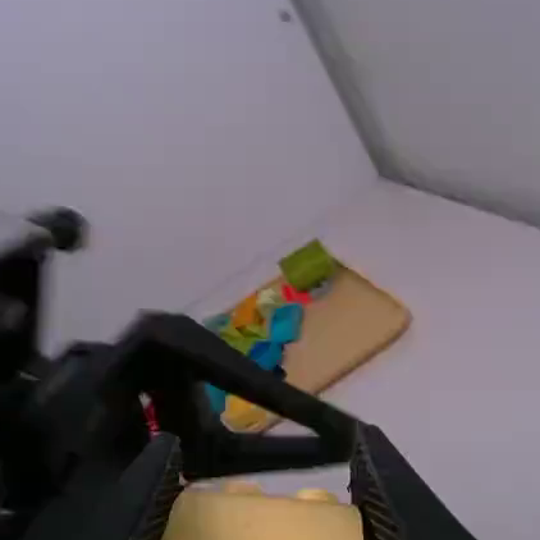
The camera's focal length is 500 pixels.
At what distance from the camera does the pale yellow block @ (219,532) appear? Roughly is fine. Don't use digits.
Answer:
seventy-six millimetres
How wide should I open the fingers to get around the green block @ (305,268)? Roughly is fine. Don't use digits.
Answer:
sixty-three millimetres
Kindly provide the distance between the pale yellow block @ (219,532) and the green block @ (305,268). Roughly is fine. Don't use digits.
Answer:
five hundred seventy-seven millimetres
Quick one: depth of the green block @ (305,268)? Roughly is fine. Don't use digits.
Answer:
six hundred forty-nine millimetres
